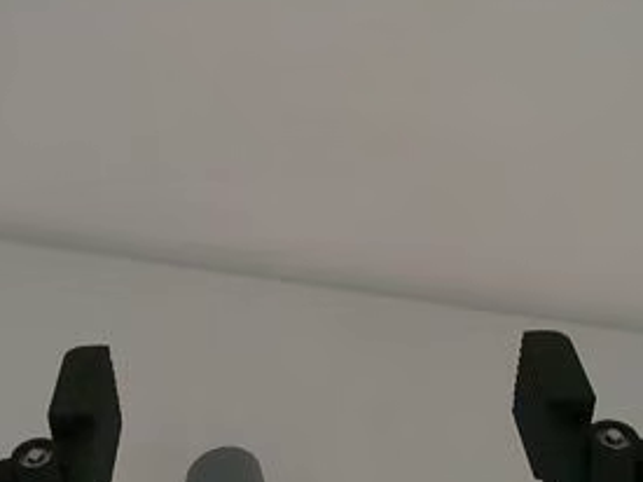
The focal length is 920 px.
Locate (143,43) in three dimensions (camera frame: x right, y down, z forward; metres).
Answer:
(-0.080, -0.089, 0.414)

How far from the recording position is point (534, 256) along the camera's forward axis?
0.434m

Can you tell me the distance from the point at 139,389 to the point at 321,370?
0.257 ft

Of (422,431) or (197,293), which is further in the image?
(197,293)

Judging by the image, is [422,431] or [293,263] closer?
[422,431]

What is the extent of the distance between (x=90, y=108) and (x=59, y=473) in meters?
0.318

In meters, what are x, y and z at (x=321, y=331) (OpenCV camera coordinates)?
(0.000, 0.041, 0.419)

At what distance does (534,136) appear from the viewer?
40.8 cm

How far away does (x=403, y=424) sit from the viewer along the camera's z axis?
0.371 meters

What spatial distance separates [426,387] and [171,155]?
0.532ft

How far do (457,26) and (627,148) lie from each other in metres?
0.092

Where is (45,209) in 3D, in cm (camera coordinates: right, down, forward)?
(-14.1, -1.6, 46.6)

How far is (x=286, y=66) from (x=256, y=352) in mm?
127

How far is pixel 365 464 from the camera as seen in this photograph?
0.350m

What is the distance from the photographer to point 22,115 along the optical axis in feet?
1.444

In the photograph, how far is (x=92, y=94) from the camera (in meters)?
0.430

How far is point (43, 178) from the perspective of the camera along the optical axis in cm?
45.7

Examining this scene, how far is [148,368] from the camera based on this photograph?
38.9 cm

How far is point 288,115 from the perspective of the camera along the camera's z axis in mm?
421

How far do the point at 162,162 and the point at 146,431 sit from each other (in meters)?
0.142
